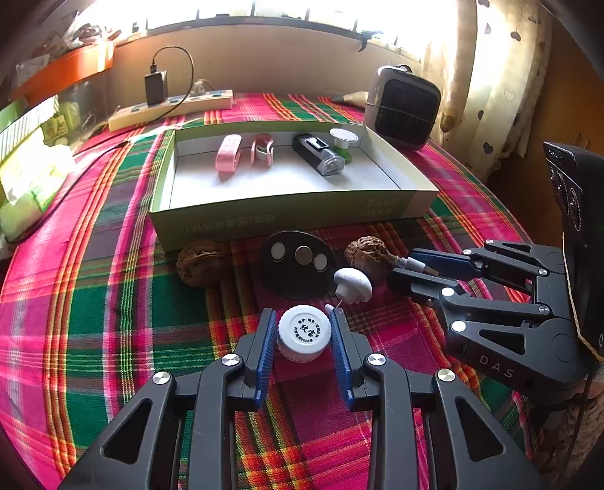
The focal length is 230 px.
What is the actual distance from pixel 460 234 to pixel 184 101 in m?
0.474

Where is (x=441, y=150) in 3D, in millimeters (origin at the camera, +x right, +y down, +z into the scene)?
(304, -232, 404)

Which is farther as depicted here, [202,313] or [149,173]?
[149,173]

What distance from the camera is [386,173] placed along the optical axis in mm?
255

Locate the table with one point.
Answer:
[94,302]

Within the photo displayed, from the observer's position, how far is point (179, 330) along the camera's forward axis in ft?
0.376

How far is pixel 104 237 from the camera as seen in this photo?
5.60 inches

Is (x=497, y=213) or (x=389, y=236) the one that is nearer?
(x=389, y=236)

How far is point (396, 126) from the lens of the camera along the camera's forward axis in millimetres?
298

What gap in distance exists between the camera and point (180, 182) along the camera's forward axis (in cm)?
19.1

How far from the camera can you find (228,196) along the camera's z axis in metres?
0.187

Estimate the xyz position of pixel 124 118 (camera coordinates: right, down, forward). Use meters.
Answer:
(-0.329, -0.255, 0.277)

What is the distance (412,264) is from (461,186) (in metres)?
0.266

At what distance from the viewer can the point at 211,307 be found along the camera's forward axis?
0.418ft

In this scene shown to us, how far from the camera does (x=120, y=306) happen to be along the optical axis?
114mm

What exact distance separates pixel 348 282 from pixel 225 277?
0.247 ft

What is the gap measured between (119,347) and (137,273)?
5.3cm
